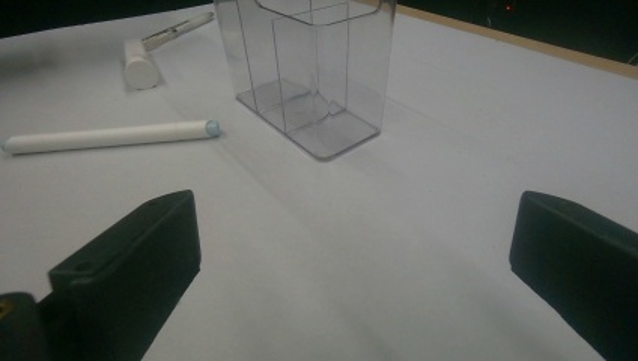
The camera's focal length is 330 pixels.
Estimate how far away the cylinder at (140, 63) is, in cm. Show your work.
True size ~ 2.4 cm
Edge pixels: (126, 67), (154, 61)
Size in pixels = sqrt((154 - 126)**2 + (67 - 61)**2) = 29 px
Distance = focal length * true size / size in pixels = 330 * 2.4 / 29 = 27.3 cm
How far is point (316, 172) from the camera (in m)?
0.21
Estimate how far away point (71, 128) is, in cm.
25.6
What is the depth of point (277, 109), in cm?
23.1
